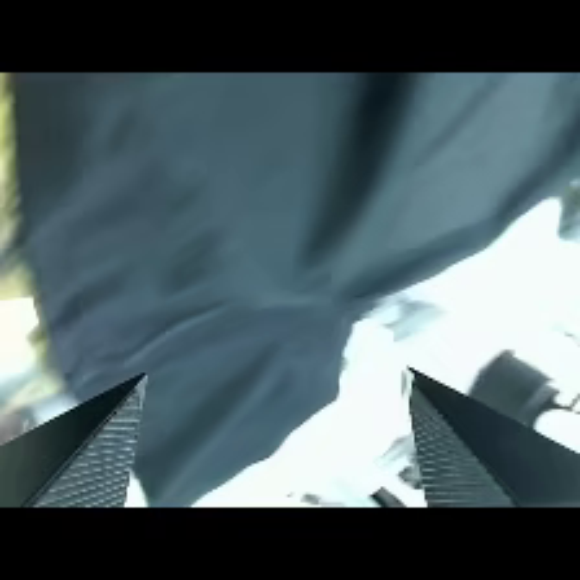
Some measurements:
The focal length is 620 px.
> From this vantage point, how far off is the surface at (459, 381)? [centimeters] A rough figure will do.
Approx. 76 cm
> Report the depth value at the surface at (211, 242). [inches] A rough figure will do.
Approx. 13 in
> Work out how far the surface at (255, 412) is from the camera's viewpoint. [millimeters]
Approx. 483 mm
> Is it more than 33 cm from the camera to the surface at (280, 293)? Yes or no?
Yes
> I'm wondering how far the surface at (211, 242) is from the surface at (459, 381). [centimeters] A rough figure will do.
Approx. 52 cm
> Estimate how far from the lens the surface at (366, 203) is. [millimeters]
Approx. 407 mm
